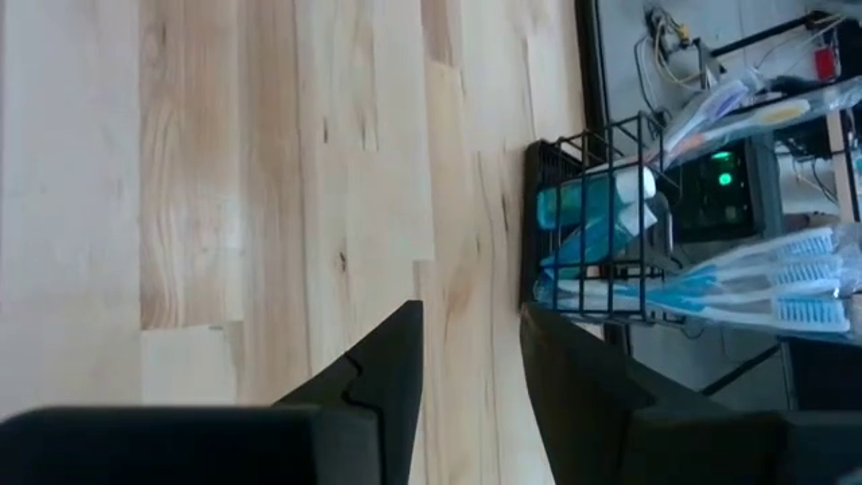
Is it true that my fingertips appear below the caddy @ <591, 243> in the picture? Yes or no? yes
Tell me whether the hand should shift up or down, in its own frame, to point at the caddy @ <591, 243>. down
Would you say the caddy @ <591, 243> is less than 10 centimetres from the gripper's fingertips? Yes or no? no
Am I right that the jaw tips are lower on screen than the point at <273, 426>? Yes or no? no
